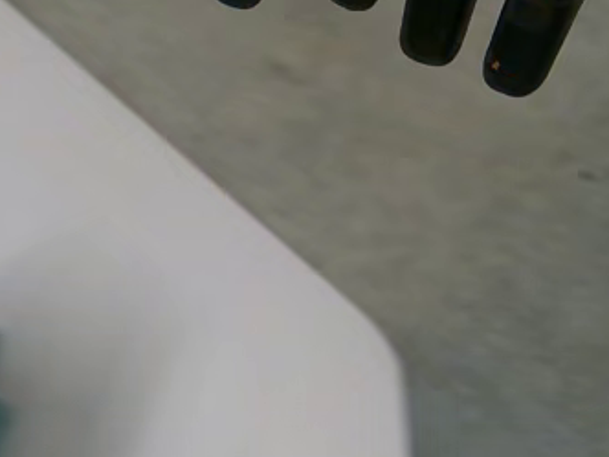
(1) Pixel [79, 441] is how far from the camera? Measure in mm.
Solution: 296 millimetres
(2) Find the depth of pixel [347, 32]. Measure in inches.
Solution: 22.0 inches
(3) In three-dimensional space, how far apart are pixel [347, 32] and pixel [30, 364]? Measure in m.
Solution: 0.362 metres
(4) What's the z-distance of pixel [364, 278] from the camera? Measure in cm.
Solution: 63.7 centimetres
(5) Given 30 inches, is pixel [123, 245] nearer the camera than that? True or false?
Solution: true
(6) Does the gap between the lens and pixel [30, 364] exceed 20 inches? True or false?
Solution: false
